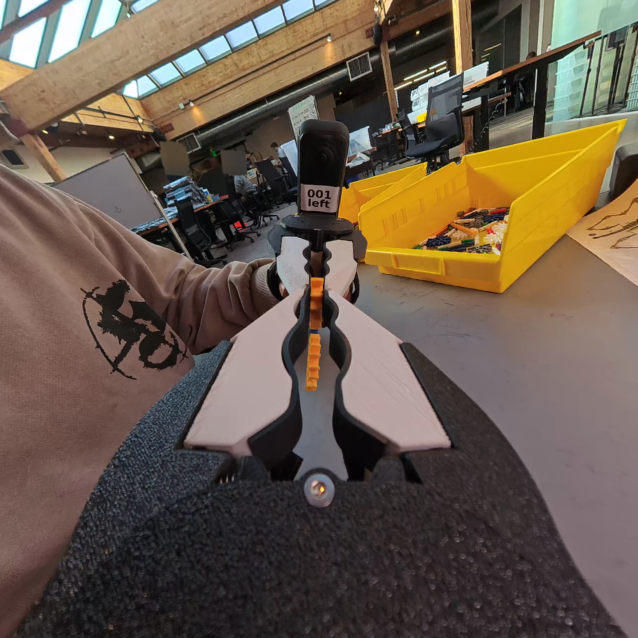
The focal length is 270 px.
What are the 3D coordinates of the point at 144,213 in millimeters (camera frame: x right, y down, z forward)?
(-1797, -1087, 2749)

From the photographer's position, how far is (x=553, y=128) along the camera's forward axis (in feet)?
12.975

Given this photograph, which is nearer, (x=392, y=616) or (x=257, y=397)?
(x=392, y=616)

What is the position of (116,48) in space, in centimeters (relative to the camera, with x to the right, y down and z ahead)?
(-291.2, -389.4, 385.5)

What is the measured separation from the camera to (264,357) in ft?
0.295

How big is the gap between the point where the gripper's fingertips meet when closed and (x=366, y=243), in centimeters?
11.7

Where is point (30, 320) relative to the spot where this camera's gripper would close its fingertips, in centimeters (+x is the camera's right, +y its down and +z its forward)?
(-24.7, 1.6, 7.6)

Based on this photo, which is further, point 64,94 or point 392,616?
point 64,94

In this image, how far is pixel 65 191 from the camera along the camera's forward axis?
2641mm

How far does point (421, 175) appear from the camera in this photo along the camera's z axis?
57.4cm

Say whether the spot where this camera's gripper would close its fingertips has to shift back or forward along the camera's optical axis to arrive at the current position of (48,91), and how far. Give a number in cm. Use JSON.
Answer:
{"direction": "forward", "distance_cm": 387.8}

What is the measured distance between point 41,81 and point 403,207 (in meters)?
6.462

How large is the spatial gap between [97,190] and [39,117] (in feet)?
10.695

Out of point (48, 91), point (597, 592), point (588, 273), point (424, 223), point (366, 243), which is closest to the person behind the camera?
point (597, 592)

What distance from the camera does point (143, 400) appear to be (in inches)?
11.18

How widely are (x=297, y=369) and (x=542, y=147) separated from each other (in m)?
0.499

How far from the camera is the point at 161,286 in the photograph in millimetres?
396

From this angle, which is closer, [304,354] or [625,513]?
[625,513]

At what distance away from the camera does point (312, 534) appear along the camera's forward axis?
0.046 metres

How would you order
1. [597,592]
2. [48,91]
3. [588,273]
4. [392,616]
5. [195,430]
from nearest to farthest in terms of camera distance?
[392,616]
[195,430]
[597,592]
[588,273]
[48,91]

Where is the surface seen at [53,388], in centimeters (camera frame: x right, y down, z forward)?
(-21.9, 5.8, 22.1)

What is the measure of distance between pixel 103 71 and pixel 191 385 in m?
6.211

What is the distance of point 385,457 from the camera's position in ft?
0.209

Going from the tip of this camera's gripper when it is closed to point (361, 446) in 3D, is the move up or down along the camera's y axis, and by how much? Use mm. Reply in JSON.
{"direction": "down", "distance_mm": 47}

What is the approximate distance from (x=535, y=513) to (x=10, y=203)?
432 mm

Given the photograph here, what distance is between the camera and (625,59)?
346.6 cm

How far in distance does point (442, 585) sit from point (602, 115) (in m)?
6.125
